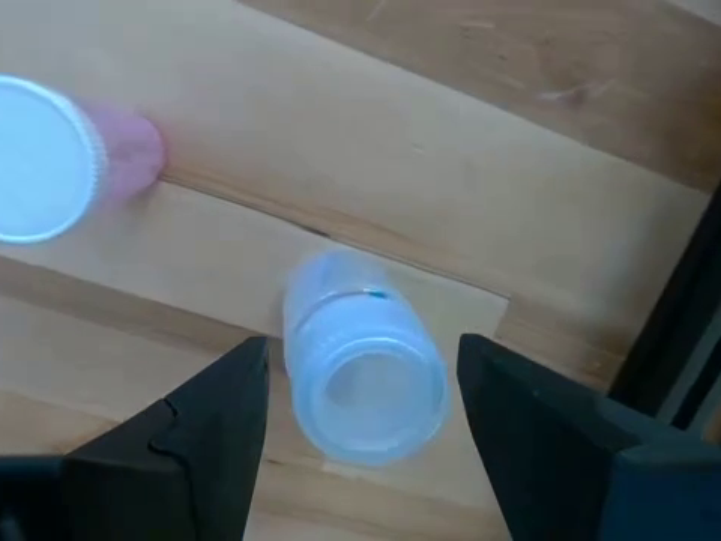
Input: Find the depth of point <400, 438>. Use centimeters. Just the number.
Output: 9.8
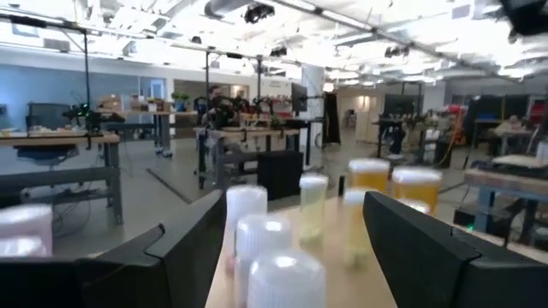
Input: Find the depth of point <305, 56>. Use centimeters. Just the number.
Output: 505.5
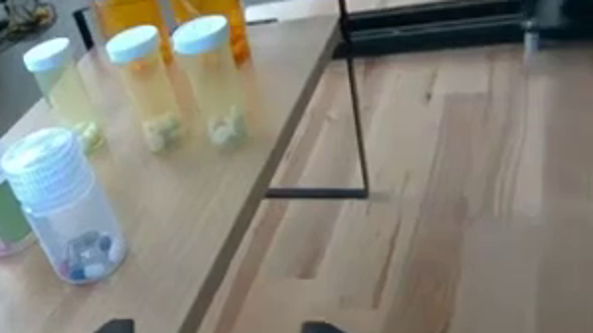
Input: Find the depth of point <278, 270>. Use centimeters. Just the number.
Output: 46.1
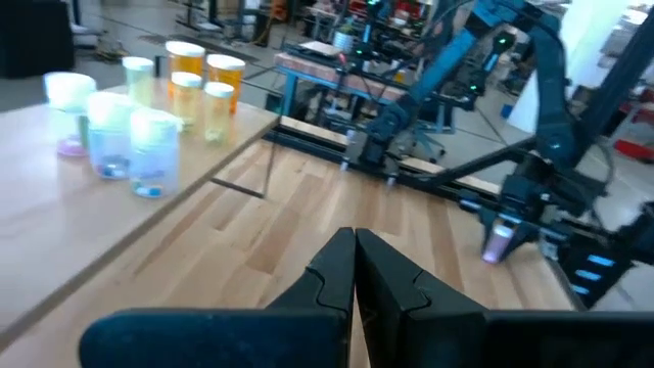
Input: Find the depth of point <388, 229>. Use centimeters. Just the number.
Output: 56.0
